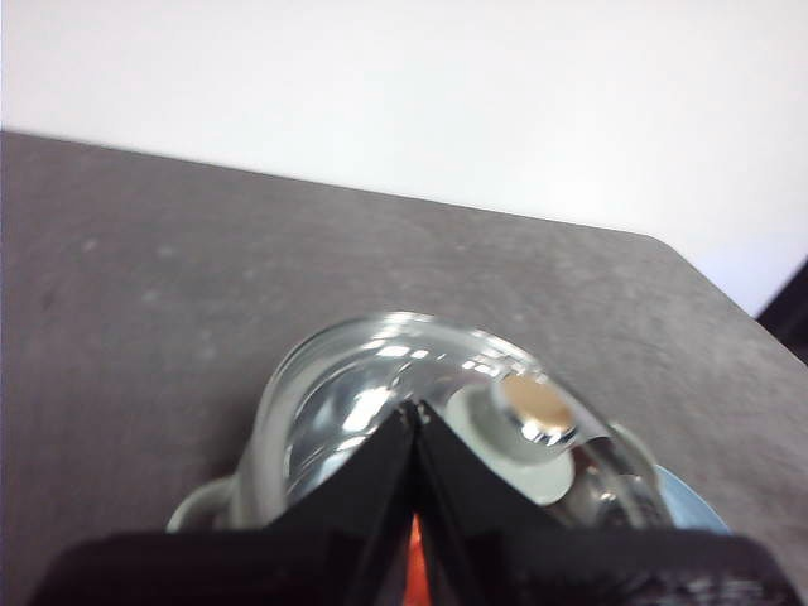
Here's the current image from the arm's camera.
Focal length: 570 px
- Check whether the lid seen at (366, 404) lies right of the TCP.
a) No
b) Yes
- a
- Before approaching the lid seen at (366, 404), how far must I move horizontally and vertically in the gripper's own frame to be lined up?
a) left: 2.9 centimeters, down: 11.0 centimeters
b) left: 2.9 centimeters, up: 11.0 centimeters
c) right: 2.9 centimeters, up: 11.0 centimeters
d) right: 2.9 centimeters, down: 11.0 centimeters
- a
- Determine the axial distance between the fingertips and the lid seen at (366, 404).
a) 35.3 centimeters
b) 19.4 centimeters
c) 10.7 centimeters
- b
